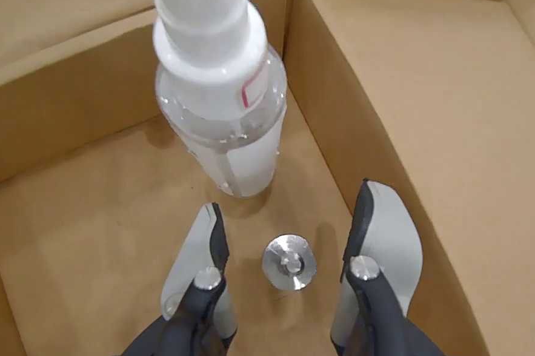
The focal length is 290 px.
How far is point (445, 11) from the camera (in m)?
0.173
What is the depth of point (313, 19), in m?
0.133
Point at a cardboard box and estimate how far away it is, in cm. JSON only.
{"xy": [456, 66], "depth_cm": 15.8}
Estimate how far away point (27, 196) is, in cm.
17.0
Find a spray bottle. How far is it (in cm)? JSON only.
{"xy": [219, 75], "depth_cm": 6.9}
